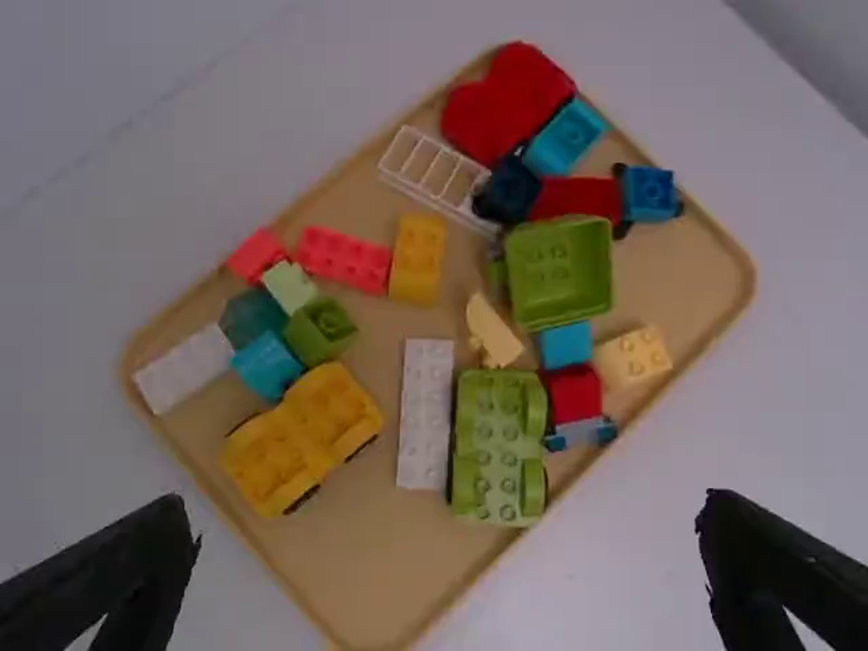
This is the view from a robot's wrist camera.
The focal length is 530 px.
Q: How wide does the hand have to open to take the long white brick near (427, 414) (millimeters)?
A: 33 mm
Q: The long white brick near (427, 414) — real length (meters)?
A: 0.097 m
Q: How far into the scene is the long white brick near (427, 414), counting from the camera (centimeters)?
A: 34.4 cm
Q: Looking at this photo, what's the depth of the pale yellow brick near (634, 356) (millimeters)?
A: 348 mm
